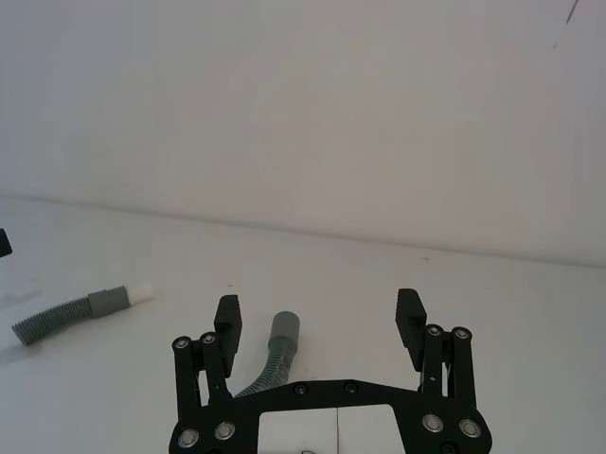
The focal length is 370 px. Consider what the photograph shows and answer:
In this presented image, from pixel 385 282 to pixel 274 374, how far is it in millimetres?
239

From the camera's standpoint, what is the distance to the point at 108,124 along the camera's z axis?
60.7cm

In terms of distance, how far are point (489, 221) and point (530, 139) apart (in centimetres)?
13.5

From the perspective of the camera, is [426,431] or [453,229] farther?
[453,229]

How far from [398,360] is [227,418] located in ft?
1.050

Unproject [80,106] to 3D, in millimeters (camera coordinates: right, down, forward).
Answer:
(-363, -196, 597)

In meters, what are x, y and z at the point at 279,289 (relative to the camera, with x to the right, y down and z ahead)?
(-0.032, 0.081, 0.477)

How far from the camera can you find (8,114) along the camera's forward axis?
0.625 metres

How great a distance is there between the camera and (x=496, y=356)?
403mm

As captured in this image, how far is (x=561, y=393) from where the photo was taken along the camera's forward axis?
0.364m

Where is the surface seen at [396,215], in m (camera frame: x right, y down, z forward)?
(0.148, -0.019, 0.602)

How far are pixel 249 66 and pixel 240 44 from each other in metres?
0.030

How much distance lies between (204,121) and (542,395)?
0.555 meters

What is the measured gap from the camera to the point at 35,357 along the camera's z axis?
375 mm

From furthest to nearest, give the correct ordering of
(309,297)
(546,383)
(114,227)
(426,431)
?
1. (114,227)
2. (309,297)
3. (546,383)
4. (426,431)

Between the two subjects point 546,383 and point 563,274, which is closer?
point 546,383

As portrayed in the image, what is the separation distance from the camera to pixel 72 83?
1.904 ft

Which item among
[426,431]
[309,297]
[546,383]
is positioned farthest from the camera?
[309,297]

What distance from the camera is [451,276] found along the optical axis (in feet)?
1.705

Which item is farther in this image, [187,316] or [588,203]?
[588,203]

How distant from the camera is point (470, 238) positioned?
1.968 feet

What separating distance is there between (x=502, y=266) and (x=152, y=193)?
0.585 metres

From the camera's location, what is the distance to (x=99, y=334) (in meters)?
0.404
